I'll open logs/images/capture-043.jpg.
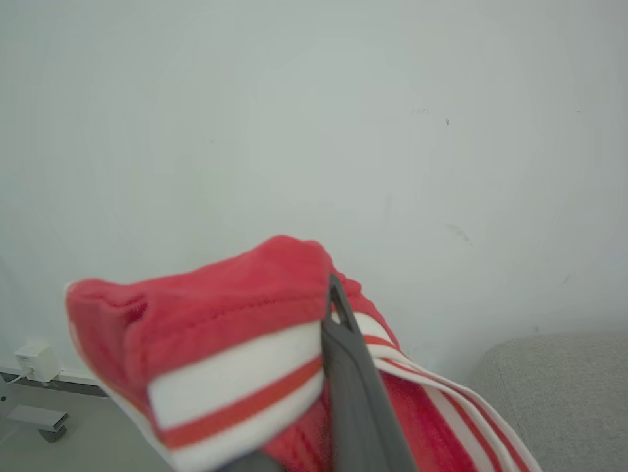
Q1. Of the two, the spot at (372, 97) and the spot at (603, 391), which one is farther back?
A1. the spot at (372, 97)

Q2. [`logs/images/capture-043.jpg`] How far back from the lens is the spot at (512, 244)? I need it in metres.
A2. 0.468 meters

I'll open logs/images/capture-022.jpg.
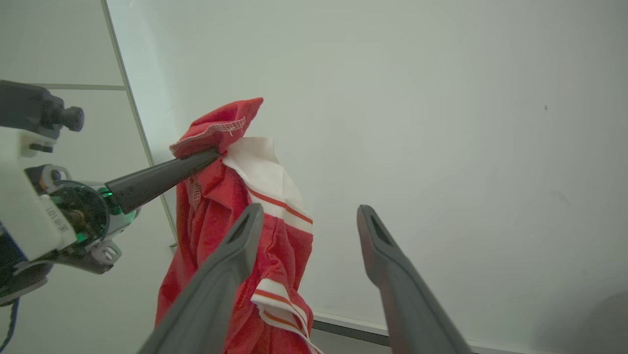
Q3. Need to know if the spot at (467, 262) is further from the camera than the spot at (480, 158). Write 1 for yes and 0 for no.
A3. 1

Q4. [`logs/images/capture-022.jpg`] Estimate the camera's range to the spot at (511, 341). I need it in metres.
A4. 0.518 meters

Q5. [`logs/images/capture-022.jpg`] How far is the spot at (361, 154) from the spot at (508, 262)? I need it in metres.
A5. 0.384 meters

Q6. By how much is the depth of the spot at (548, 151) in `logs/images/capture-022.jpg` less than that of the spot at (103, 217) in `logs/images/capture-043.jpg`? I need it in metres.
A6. 0.226 meters

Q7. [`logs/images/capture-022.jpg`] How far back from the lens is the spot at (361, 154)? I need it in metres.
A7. 0.557 meters

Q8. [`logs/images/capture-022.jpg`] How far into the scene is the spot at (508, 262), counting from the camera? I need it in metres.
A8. 0.477 meters

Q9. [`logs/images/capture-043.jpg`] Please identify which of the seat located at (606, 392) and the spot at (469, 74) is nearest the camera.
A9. the seat located at (606, 392)

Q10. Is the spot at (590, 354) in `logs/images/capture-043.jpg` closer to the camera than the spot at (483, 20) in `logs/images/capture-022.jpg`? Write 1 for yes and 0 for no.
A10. 1

